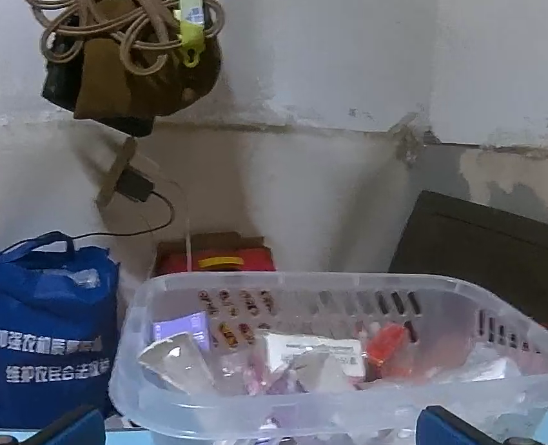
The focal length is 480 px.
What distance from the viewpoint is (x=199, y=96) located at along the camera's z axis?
2.465 feet

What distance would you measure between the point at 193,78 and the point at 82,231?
1.222 feet

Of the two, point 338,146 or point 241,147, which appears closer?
point 241,147

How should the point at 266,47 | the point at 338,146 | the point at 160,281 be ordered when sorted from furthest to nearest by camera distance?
the point at 338,146 > the point at 266,47 > the point at 160,281

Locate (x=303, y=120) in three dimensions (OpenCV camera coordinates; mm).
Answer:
(70, -239, 1113)

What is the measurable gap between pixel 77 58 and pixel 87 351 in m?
0.48

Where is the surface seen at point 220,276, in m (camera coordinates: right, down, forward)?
(-0.042, 0.042, 0.375)

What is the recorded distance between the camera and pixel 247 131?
1.04 meters

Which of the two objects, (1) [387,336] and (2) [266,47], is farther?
(2) [266,47]

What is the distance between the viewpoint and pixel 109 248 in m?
0.91

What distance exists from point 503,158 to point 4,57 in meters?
1.14

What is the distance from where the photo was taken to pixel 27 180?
0.80 m

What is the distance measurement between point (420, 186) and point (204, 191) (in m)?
0.67

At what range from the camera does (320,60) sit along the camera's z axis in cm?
110.6

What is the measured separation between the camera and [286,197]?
112.3cm

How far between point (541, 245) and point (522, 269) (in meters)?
0.07

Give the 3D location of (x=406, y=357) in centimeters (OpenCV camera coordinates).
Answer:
(11.1, 11.0, 37.9)

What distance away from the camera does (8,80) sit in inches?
29.19

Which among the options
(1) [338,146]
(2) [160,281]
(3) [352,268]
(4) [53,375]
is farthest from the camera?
(3) [352,268]

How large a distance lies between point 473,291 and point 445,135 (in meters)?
1.01

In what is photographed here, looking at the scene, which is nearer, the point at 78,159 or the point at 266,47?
the point at 78,159

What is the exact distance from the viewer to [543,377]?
0.24 metres

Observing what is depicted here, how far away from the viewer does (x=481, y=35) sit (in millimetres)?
1161
